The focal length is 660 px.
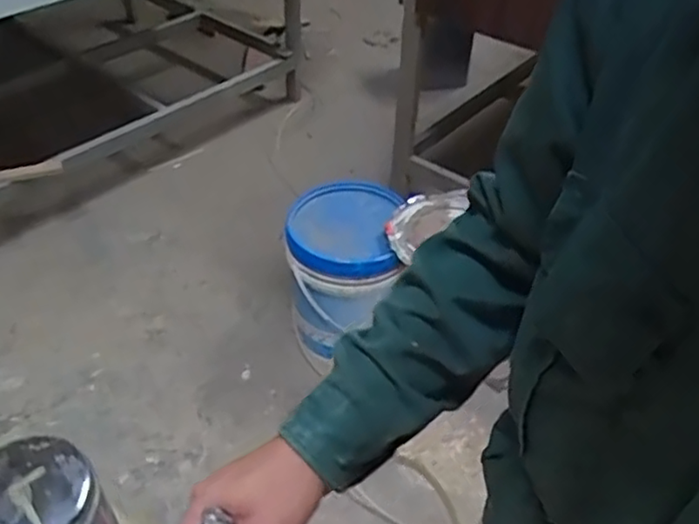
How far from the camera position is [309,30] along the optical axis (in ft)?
8.639

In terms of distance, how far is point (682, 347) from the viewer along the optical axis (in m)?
0.239

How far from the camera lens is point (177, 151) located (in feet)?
7.780

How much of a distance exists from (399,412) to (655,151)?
25.5 centimetres

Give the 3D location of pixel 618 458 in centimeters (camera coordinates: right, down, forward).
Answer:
(11.2, 8.1, 27.5)

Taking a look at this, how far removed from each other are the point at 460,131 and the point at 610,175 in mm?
1905

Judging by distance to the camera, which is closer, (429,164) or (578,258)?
(578,258)

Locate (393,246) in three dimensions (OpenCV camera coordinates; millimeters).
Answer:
(95, -33, 1422)

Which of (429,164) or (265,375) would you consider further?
(429,164)

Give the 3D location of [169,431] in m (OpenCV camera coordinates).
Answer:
(-0.431, 0.404, 1.571)

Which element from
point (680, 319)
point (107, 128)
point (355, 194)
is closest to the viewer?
point (680, 319)

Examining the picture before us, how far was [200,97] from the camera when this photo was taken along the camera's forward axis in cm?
225.6

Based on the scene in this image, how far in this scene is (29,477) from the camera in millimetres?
355

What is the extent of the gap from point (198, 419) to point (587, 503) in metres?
1.380

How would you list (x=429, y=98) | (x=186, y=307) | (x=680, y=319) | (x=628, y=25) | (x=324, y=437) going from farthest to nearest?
(x=429, y=98)
(x=186, y=307)
(x=324, y=437)
(x=628, y=25)
(x=680, y=319)

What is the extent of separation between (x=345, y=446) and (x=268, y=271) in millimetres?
1503

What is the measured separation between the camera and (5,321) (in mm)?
1669

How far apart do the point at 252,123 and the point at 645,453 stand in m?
2.305

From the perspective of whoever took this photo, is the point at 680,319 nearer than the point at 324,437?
Yes

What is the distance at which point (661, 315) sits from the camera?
0.814 feet

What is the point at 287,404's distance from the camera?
5.216 ft

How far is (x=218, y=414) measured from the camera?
1.522m

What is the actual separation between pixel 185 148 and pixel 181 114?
0.438 ft
